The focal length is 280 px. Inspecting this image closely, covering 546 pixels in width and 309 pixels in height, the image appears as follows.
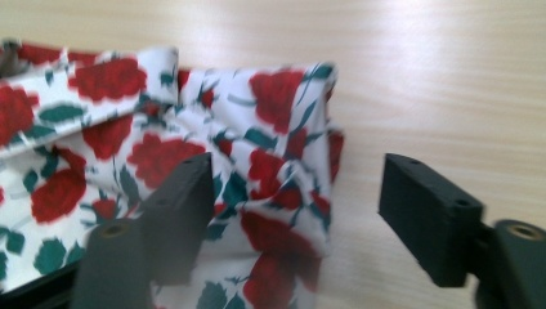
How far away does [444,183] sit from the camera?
0.074 m

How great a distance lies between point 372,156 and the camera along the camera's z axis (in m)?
0.151

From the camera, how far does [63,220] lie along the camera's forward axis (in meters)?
0.144

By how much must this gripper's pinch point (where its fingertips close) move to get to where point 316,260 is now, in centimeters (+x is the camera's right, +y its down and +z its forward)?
(1.0, 4.0, 0.9)

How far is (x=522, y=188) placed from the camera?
13.3 cm

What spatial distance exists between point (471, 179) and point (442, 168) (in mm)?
14

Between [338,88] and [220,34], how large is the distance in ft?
0.376

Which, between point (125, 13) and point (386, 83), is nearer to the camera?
point (386, 83)

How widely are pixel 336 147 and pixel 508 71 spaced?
13.0cm

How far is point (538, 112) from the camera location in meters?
0.157

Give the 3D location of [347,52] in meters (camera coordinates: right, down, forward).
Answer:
(0.055, -0.075, 0.204)

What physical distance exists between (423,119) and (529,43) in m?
0.108

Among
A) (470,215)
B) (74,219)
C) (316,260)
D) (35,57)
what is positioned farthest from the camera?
(35,57)

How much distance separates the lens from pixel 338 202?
13.8cm

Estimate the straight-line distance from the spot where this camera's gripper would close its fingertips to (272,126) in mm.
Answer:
44

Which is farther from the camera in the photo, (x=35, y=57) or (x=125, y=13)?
(x=125, y=13)

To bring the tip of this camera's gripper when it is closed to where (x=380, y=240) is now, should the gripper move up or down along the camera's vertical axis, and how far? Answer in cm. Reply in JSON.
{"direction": "down", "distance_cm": 3.2}

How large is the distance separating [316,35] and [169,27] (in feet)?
0.430

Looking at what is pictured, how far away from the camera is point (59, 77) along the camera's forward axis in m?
0.164

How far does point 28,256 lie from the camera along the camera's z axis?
0.134 m

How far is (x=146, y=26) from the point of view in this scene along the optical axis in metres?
0.255

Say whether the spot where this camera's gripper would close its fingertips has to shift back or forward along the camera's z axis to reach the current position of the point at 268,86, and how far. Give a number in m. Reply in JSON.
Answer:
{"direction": "forward", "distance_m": 0.040}

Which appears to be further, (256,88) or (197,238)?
(256,88)

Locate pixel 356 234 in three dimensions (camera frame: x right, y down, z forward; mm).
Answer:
(38, 37, 128)

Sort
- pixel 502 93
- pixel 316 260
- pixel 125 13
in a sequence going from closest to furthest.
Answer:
1. pixel 316 260
2. pixel 502 93
3. pixel 125 13

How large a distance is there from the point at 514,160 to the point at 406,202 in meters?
0.104

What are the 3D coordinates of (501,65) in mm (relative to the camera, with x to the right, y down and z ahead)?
(150, -58, 182)
